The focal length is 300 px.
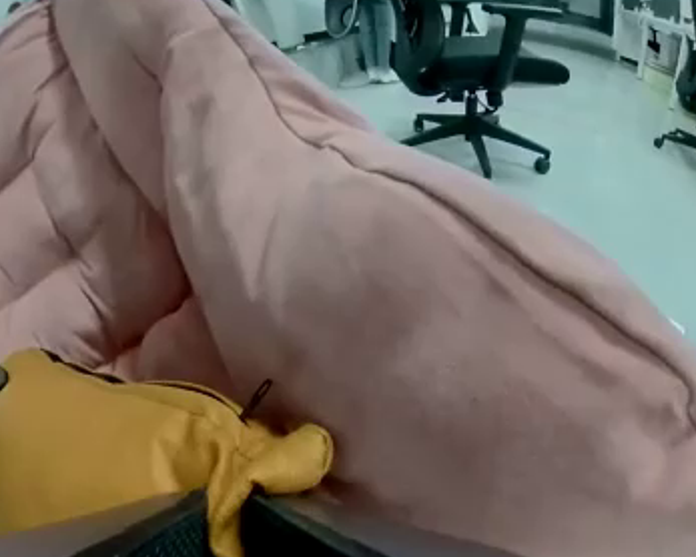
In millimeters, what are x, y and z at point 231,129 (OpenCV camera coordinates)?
(-62, -93, 170)

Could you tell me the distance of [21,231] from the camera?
0.237 metres

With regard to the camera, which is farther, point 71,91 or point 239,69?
point 71,91

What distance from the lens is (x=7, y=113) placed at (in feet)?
0.683

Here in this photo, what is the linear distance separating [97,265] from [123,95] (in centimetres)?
19.5

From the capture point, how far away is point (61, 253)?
0.271 m

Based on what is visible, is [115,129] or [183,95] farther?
[115,129]

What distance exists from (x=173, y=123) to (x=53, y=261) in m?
0.267

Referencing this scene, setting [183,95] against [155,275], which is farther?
[155,275]

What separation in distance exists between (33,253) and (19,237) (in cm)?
3.0

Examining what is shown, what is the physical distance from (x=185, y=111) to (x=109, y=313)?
246 millimetres

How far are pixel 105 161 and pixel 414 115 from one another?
1.842 metres

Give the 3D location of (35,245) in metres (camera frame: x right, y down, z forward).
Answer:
(-0.372, -0.068, 0.248)

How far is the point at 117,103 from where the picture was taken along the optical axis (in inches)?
9.67

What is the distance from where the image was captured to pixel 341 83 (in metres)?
2.619

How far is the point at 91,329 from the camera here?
267 millimetres

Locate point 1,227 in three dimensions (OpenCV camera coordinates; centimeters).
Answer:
(-41.7, -10.0, 22.3)

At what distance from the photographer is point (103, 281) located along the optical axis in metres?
0.275

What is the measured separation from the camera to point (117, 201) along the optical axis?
283mm

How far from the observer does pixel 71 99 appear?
0.850ft

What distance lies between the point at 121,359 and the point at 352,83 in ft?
9.496
